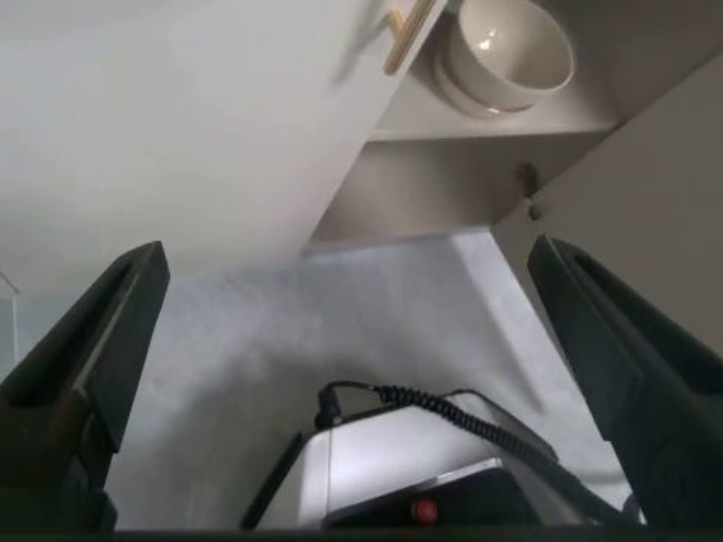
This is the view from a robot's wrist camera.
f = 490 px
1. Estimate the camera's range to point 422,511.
Estimated at 57.7 centimetres.
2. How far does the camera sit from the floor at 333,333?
Its depth is about 87.5 centimetres.
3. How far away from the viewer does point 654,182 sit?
That's 66.4 centimetres.
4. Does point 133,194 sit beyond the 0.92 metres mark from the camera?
no
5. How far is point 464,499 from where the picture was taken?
Maybe 60.8 centimetres.
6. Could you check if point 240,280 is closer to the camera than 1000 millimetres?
yes
